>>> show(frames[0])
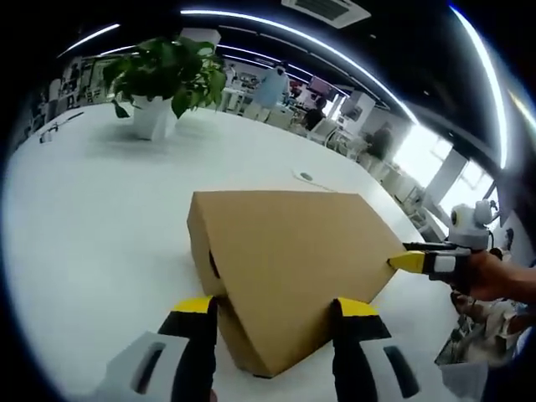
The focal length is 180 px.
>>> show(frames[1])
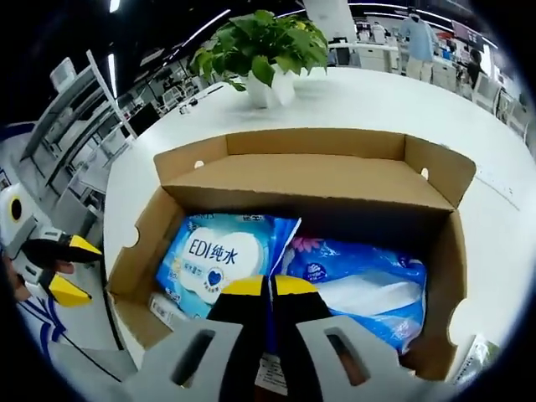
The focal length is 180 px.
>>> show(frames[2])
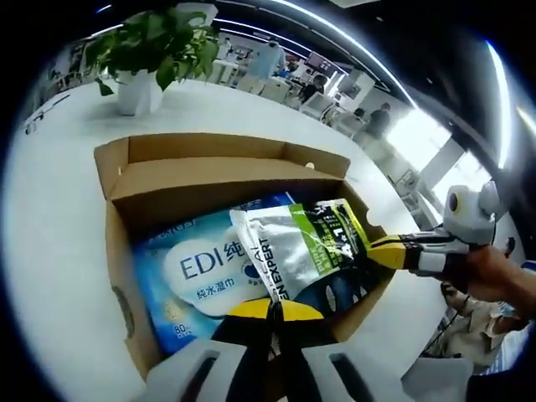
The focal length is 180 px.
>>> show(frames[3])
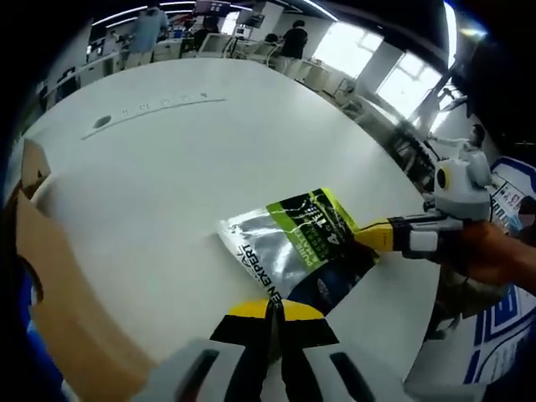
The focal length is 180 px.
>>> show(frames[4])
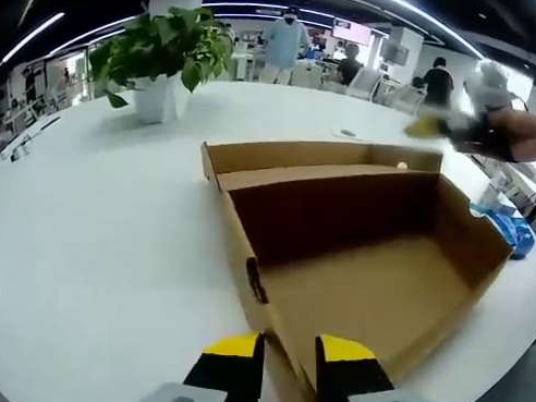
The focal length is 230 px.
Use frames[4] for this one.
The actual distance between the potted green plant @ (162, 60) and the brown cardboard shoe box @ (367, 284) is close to 0.520 m.
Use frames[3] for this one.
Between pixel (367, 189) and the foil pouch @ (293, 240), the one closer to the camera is the foil pouch @ (293, 240).
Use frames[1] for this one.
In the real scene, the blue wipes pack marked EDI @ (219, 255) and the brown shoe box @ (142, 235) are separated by 0.107 m, point to point.
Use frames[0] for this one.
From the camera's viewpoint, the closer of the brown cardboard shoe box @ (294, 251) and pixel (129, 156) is the brown cardboard shoe box @ (294, 251).
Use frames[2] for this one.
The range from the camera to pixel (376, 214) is 0.468 m.
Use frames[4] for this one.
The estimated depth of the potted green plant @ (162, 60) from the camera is 0.373 m.
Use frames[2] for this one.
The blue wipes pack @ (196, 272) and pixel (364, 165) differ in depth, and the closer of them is the blue wipes pack @ (196, 272).
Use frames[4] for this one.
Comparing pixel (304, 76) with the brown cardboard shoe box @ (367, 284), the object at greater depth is pixel (304, 76).
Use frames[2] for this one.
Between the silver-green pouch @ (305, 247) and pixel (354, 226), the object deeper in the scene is pixel (354, 226).
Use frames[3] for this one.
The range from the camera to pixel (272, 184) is 0.204 m.
